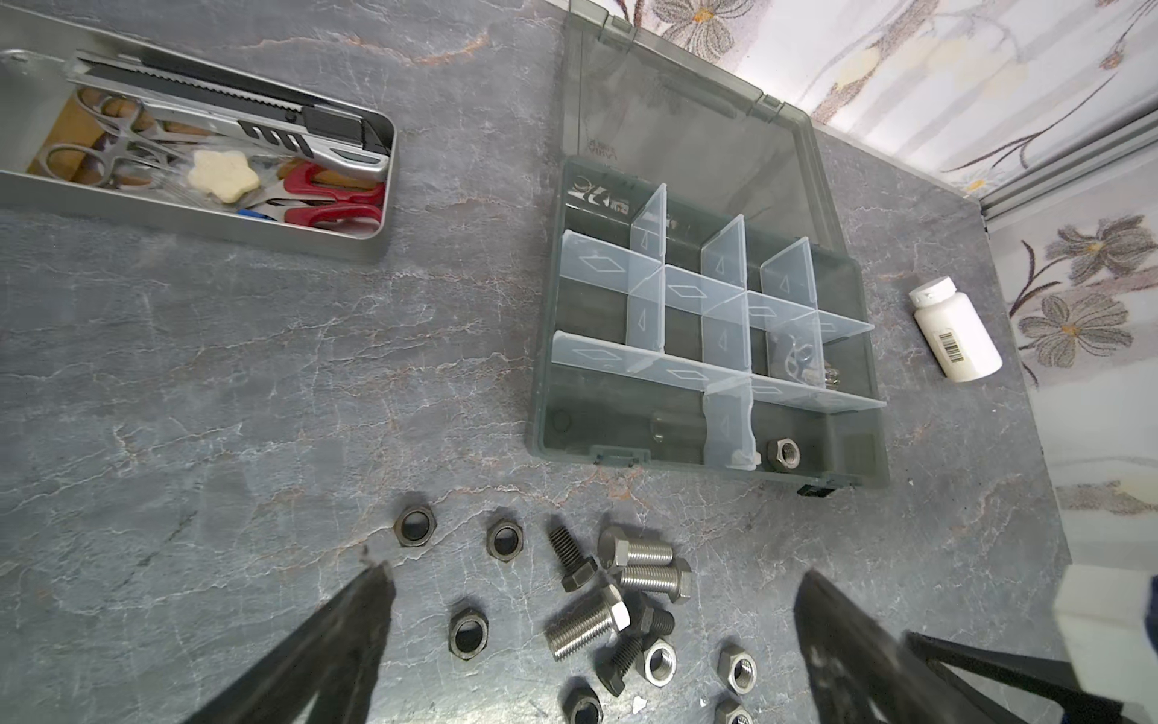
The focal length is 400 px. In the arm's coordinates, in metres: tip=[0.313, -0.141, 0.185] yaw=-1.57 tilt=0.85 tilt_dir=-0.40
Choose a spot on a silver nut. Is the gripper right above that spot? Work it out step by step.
Silver nut: at (737, 665)
Spot straight below the gripper: (473, 526)
Offset right in the picture ≈ 0.191 m
Offset up in the picture ≈ -0.093 m
Picture right, in the arm's axes = (cos(yaw), sin(yaw)) = (cos(-1.57), sin(-1.57)) = (0.001, -1.000)
Picture up, in the arm's axes = (-sin(yaw), cos(yaw)) = (1.000, 0.001)
Move = offset right × picture right + offset up × picture up = 0.191 × (0.001, -1.000) + (-0.093) × (1.000, 0.001) = (-0.093, -0.191) m
Target = tip + move = (0.313, -0.141) + (-0.093, -0.191) = (0.220, -0.332) m
Length of the move = √((-0.093)² + (-0.191)²) = 0.212 m
Lined up (within 0.02 m)? 0.212 ≥ 0.02, so no
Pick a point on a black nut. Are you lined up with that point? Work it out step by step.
Black nut: at (468, 624)
Spot straight below the gripper: (473, 526)
Offset right in the picture ≈ 0.000 m
Offset up in the picture ≈ -0.049 m
Picture right, in the arm's axes = (cos(yaw), sin(yaw)) = (cos(-1.57), sin(-1.57)) = (0.001, -1.000)
Picture up, in the arm's axes = (-sin(yaw), cos(yaw)) = (1.000, 0.001)
Move = offset right × picture right + offset up × picture up = 0.000 × (0.001, -1.000) + (-0.049) × (1.000, 0.001) = (-0.049, 0.000) m
Target = tip + move = (0.313, -0.141) + (-0.049, 0.000) = (0.264, -0.141) m
Length of the move = √((-0.049)² + 0.000²) = 0.049 m
Lined up (within 0.02 m)? 0.049 ≥ 0.02, so no
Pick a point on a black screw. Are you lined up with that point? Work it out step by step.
Black screw: at (581, 569)
Spot straight below the gripper: (473, 526)
Offset right in the picture ≈ 0.063 m
Offset up in the picture ≈ -0.023 m
Picture right, in the arm's axes = (cos(yaw), sin(yaw)) = (cos(-1.57), sin(-1.57)) = (0.001, -1.000)
Picture up, in the arm's axes = (-sin(yaw), cos(yaw)) = (1.000, 0.001)
Move = offset right × picture right + offset up × picture up = 0.063 × (0.001, -1.000) + (-0.023) × (1.000, 0.001) = (-0.023, -0.063) m
Target = tip + move = (0.313, -0.141) + (-0.023, -0.063) = (0.290, -0.204) m
Length of the move = √((-0.023)² + (-0.063)²) = 0.067 m
Lined up (within 0.02 m)? 0.067 ≥ 0.02, so no
